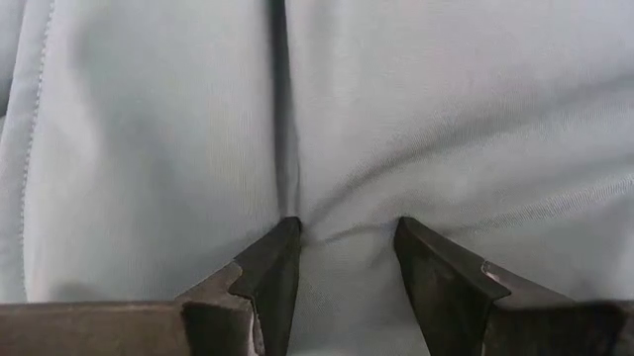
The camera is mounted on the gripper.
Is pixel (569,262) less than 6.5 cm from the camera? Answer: no
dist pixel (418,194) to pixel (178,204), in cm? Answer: 9.0
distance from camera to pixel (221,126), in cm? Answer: 11.9
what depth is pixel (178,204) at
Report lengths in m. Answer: 0.124
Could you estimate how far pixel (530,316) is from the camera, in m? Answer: 0.048
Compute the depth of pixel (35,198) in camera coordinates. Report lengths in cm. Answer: 12.9
